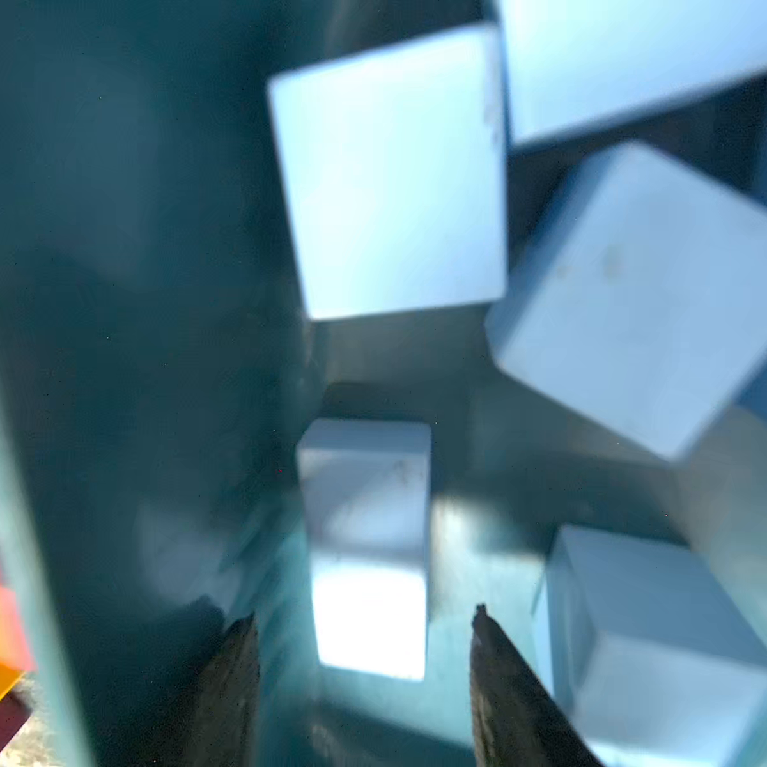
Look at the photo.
Before approaching the blue block, the arm must first move 0.1 inches right and 0.7 inches up.
